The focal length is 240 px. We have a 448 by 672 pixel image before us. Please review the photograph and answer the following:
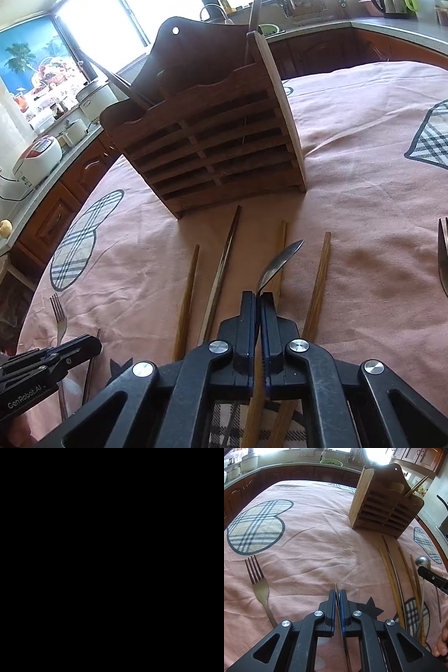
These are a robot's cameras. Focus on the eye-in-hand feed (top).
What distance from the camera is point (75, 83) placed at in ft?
5.65

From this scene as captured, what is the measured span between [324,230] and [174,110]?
14.4cm

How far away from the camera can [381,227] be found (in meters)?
0.14

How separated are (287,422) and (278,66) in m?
1.40

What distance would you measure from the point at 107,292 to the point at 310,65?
134.3 cm

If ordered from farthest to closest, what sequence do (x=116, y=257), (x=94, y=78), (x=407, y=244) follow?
(x=94, y=78), (x=116, y=257), (x=407, y=244)

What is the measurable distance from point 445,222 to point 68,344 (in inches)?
11.82

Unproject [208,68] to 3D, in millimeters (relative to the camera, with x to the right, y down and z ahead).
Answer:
(-18, -139, 188)

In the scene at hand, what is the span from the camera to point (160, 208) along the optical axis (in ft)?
0.96

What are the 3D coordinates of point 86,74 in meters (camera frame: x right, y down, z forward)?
(-1.428, -1.495, 1.826)

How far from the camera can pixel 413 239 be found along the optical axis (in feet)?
0.41

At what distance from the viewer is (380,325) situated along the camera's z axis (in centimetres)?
10.6

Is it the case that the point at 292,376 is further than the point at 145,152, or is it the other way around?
the point at 145,152

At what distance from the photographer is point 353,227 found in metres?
0.16

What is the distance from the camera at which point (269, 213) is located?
0.20 metres

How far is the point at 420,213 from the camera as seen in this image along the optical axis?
5.27 inches

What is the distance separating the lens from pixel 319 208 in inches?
7.20

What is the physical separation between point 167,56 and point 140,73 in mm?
36

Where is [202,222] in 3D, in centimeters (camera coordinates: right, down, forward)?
(-2.1, -0.2, 23.6)

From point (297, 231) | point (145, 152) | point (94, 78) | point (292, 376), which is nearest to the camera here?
point (292, 376)

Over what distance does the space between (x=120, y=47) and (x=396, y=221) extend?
2532 millimetres

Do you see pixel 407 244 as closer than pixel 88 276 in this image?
Yes

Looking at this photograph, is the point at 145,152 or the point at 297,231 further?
the point at 145,152
